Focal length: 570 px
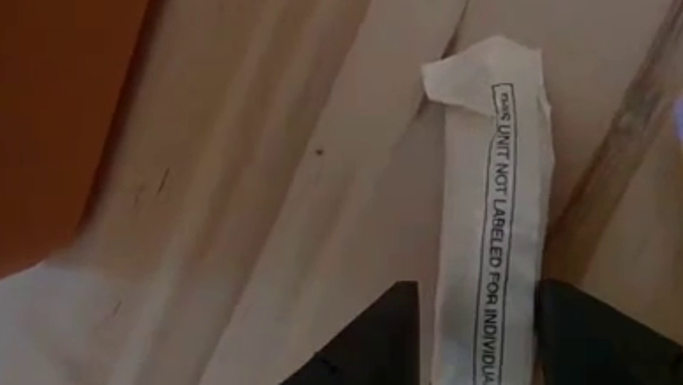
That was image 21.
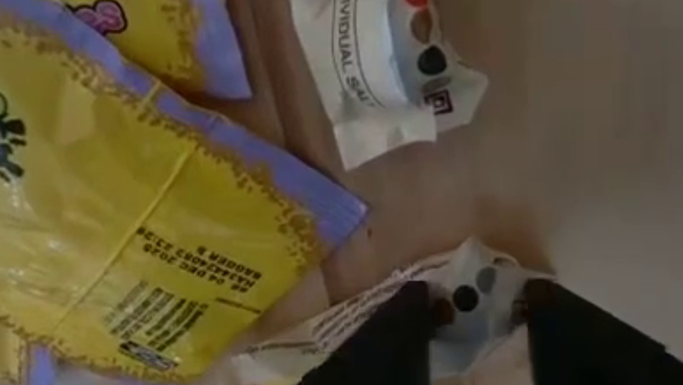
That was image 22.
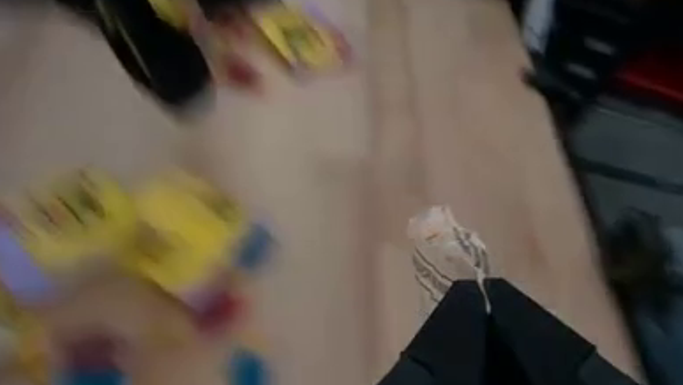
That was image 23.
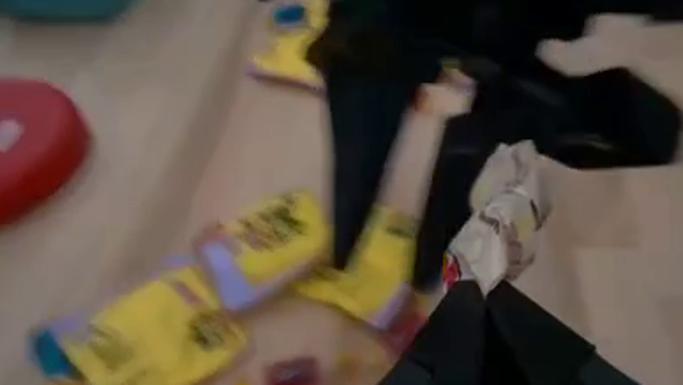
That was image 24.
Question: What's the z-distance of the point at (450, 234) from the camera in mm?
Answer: About 192 mm.

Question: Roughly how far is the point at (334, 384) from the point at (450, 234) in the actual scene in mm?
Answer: Straight line: 141 mm.

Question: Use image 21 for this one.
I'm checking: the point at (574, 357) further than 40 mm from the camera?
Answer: yes

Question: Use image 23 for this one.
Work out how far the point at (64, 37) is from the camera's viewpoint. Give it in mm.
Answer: Close to 451 mm.

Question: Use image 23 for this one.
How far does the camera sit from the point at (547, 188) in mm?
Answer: That's 496 mm.

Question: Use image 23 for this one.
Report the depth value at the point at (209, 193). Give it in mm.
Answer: It's 378 mm away.

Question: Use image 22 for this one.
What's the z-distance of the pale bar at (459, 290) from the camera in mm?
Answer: I'd estimate 103 mm.

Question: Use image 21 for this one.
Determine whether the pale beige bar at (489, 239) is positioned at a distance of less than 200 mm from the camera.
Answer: yes

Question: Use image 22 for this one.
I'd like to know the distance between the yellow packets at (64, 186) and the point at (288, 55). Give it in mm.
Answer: 47 mm or so.

